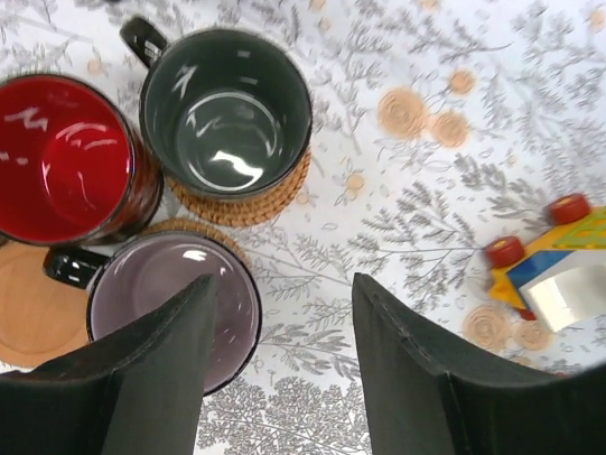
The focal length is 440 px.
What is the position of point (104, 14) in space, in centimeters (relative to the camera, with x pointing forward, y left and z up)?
(30.9, 14.3, 15.4)

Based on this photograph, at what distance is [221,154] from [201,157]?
0.014 meters

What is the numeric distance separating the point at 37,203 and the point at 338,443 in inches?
10.64

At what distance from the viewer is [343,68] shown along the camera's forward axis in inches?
13.20

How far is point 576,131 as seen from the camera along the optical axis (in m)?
0.365

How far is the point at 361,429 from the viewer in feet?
1.099

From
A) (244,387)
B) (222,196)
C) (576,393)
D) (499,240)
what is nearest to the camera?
(576,393)

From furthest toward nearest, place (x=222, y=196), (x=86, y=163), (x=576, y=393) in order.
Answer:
(x=86, y=163) > (x=222, y=196) > (x=576, y=393)

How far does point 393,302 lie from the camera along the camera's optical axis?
116mm

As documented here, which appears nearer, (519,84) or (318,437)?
(318,437)

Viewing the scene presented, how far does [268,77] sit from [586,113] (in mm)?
275

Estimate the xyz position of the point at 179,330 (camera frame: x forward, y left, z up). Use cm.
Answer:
(9.7, 2.7, -2.3)

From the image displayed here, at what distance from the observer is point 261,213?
1.049 feet

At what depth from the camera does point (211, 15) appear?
12.62 inches

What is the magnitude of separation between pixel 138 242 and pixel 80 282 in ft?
0.130

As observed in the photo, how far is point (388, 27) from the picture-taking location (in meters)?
0.341

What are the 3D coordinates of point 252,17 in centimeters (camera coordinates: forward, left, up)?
(32.5, 3.8, 15.7)

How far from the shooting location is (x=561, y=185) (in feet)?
1.188

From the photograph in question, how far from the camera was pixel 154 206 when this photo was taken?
306 mm

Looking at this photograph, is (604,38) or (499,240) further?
(604,38)

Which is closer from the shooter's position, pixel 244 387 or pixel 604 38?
pixel 244 387

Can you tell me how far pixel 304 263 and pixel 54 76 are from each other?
0.652 feet

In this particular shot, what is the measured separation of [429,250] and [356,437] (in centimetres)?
15.3
